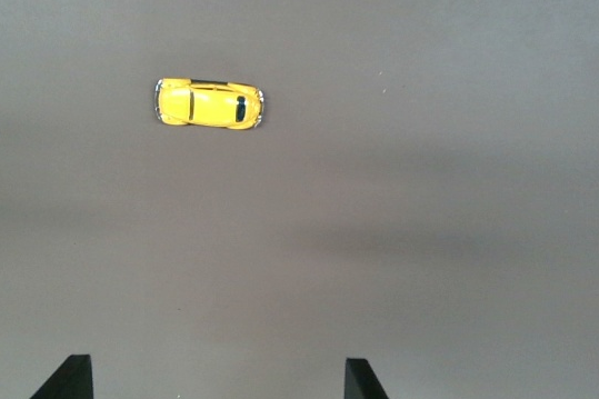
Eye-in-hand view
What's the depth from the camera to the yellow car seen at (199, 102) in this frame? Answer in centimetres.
42 cm
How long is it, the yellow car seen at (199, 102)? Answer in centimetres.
11 cm
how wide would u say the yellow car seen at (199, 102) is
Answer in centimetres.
4 cm
